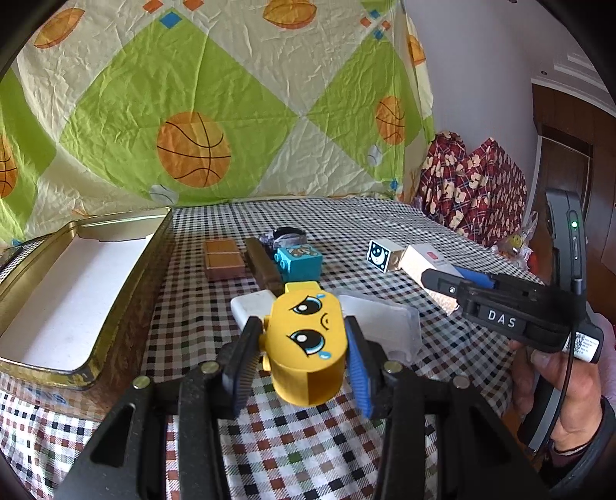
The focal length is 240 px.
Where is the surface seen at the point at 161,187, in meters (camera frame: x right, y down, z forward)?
(-0.283, -0.153, 0.401)

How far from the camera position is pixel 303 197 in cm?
57.2

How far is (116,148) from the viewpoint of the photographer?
305 mm

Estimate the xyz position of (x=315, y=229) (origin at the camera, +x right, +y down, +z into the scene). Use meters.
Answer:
(0.025, -0.058, 0.400)

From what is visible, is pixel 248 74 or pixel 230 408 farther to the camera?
pixel 248 74

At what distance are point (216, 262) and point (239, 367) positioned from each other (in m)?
0.179

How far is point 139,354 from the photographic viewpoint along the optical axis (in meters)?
0.130

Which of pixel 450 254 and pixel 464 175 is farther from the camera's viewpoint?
pixel 464 175

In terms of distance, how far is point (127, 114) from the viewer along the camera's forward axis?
28.3 cm

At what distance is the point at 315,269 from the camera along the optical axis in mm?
246

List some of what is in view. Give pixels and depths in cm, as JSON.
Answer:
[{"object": "teal cube", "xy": [300, 264], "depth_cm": 23.4}, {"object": "brown compact", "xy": [223, 260], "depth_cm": 24.5}, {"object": "open gold tin", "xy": [127, 277], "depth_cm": 13.4}, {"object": "yellow face block", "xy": [306, 346], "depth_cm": 9.9}, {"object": "dark bar", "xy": [264, 267], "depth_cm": 22.5}, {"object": "white flat block", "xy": [250, 308], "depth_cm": 17.3}]

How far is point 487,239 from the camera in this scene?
920 mm

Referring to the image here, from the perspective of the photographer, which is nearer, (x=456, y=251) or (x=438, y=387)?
(x=438, y=387)

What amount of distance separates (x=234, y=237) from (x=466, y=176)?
2.921 ft

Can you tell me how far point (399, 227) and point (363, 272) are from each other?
0.247 meters

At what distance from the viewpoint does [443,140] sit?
0.729m

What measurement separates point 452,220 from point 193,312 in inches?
35.78

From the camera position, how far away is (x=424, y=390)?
6.6cm
